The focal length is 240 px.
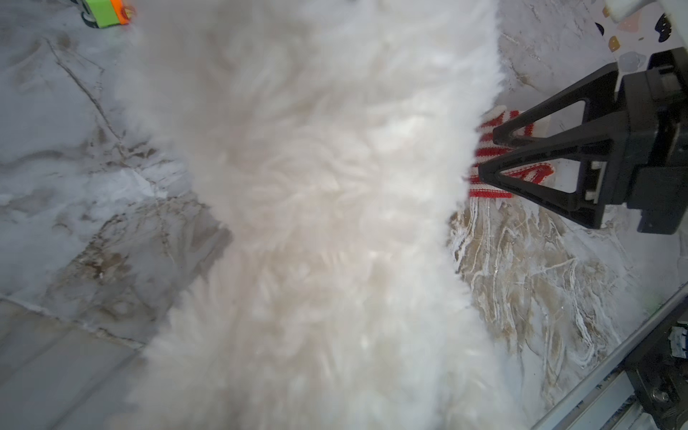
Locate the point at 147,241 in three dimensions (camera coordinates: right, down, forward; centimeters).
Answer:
(-13.6, 1.0, 17.1)

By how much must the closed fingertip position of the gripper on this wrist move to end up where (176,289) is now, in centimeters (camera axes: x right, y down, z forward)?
(-11.4, -0.9, 7.5)

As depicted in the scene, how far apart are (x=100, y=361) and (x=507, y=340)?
1.069ft

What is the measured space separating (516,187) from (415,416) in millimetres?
186

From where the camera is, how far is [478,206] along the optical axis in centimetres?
26.4

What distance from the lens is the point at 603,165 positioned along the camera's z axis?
142mm

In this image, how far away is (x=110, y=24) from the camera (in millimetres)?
193

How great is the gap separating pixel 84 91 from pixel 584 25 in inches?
28.22

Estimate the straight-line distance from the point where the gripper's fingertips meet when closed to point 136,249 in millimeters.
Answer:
163

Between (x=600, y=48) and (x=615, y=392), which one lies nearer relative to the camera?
(x=615, y=392)

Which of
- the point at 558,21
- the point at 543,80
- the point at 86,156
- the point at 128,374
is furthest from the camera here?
the point at 558,21

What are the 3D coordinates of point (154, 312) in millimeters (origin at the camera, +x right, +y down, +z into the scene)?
(-124, 54, 163)

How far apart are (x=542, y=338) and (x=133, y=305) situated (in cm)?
36.2

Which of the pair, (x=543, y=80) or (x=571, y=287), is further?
(x=543, y=80)

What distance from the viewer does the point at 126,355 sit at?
15.4cm

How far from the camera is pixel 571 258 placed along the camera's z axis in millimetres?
287

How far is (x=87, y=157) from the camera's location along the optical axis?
172 millimetres

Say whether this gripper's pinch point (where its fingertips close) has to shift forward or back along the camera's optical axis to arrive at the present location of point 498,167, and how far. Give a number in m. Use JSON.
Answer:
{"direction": "forward", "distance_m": 0.092}

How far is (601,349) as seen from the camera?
26.7 centimetres

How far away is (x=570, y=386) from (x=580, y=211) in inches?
7.64

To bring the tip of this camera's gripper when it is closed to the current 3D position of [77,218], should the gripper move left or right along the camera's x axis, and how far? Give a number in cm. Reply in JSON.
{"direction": "left", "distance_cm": 17.6}

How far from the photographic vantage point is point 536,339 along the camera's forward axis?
24.6cm

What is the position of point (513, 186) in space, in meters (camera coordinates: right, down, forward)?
(0.136, -0.029, 0.188)

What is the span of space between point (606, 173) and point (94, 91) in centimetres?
35.1

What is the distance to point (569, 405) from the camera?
0.240m

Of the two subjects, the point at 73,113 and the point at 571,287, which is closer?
the point at 73,113

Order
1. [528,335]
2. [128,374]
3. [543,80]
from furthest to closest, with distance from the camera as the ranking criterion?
[543,80] > [528,335] > [128,374]
